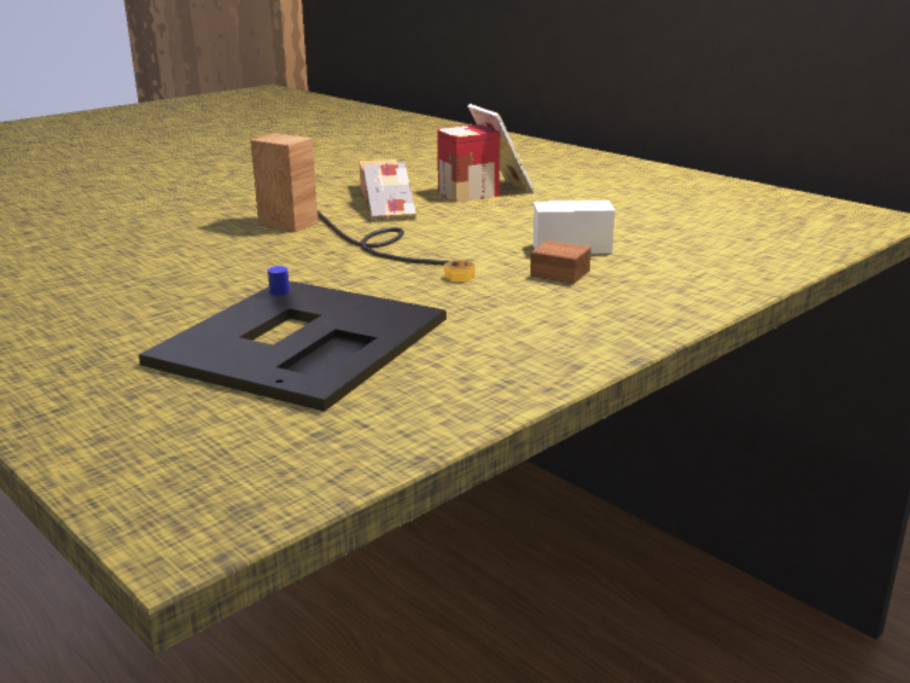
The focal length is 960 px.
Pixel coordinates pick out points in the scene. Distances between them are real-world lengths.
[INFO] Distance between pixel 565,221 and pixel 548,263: 8 centimeters
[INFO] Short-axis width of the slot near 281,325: 3 centimeters
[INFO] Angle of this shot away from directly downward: 66°
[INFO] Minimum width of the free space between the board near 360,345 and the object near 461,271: 9 centimeters
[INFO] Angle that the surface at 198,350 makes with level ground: 0°
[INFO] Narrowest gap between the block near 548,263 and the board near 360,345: 13 centimeters
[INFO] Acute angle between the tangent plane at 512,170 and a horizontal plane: 62°
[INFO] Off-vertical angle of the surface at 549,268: 0°
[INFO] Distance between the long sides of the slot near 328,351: 4 centimeters
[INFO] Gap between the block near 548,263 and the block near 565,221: 3 centimeters
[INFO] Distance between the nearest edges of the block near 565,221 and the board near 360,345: 20 centimeters
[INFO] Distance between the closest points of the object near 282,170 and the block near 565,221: 25 centimeters
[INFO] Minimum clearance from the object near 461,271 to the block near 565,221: 9 centimeters
